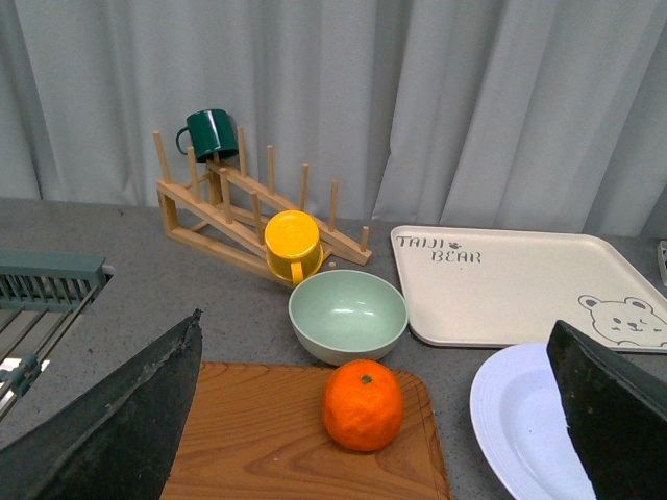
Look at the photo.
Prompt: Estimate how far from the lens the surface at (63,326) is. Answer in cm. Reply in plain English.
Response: The depth at the surface at (63,326) is 58.1 cm.

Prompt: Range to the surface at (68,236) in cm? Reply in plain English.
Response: The depth of the surface at (68,236) is 67.3 cm.

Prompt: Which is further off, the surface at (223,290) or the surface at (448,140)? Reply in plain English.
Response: Depth comparison of the surface at (223,290) and the surface at (448,140): the farther is the surface at (448,140).

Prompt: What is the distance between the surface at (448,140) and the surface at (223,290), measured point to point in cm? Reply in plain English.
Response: The surface at (448,140) and the surface at (223,290) sit about 43.5 cm from each other.

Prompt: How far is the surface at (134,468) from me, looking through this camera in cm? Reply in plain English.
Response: The camera sees the surface at (134,468) at a depth of 7.2 cm.

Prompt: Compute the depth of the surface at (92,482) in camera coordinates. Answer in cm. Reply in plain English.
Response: The distance from the camera to the surface at (92,482) is 6.2 cm.

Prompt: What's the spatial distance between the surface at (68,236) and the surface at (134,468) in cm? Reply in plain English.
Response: Between the surface at (68,236) and the surface at (134,468), the distance is 72.3 cm.

